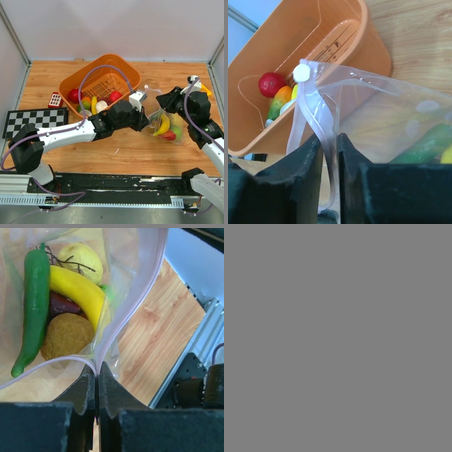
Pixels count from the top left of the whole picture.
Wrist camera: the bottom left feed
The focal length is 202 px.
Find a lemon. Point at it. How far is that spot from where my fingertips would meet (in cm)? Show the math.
Where the fingertips would meet: at (97, 365), depth ≈ 14.9 cm
Lemon: at (80, 258), depth ≈ 30.4 cm
Forward = object depth − fingertip depth = 30.4 − 14.9 = 15.5 cm
Right of the fingertips ≈ -2.8 cm
Down from the fingertips ≈ -14.3 cm
Total distance = √(forward² + right² + down²) = √(15.5² + (-2.8)² + (-14.3)²) = 21.3 cm
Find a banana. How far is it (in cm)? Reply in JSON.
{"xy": [77, 288], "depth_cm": 26.3}
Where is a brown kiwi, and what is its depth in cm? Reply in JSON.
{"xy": [66, 335], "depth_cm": 24.6}
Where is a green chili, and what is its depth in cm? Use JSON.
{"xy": [33, 307], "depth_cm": 24.7}
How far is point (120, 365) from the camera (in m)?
0.373
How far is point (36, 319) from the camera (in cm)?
24.8
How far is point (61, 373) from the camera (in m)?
0.318
